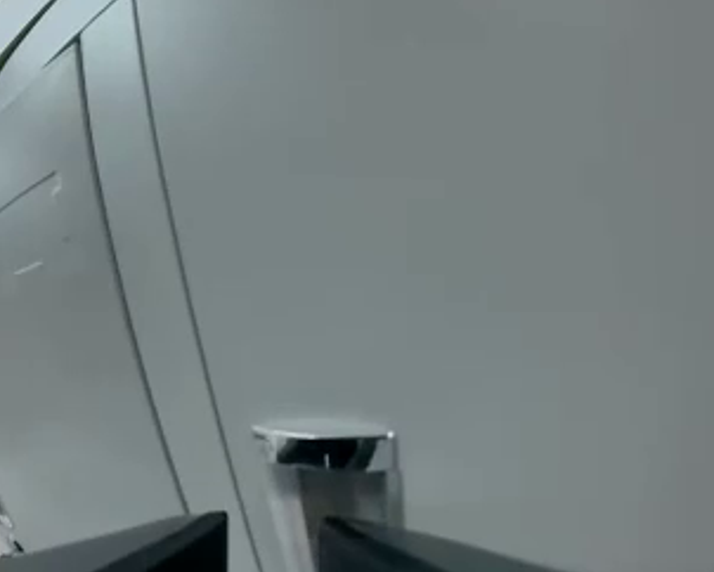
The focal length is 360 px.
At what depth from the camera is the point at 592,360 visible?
7.2 centimetres

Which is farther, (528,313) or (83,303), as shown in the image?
(83,303)

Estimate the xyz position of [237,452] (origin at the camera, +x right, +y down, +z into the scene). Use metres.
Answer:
(-0.036, 0.052, 0.099)

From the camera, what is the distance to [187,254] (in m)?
0.09

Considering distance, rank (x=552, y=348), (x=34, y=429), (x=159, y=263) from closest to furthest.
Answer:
(x=552, y=348), (x=159, y=263), (x=34, y=429)

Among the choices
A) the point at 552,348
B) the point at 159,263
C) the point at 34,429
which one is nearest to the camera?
the point at 552,348

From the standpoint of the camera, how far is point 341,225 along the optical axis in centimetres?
8.1

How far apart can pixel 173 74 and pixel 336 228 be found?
2.54 inches

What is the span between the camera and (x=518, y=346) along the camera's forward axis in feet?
0.25

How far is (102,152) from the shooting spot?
95mm

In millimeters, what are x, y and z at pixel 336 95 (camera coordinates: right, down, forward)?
(-3, -43, 77)

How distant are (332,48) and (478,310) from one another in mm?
66

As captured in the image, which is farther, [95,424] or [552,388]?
[95,424]

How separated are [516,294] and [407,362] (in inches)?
1.11

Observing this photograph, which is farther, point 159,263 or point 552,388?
point 159,263

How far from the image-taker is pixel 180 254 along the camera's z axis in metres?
0.09

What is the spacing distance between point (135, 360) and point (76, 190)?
64mm

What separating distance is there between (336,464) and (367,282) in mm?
56

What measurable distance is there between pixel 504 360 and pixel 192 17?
0.12 meters

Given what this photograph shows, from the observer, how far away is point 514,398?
0.253 ft

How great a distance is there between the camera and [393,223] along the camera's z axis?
7.9cm

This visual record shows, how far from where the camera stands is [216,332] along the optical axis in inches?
3.73

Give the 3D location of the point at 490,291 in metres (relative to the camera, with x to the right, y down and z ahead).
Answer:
(0.028, 0.001, 0.076)
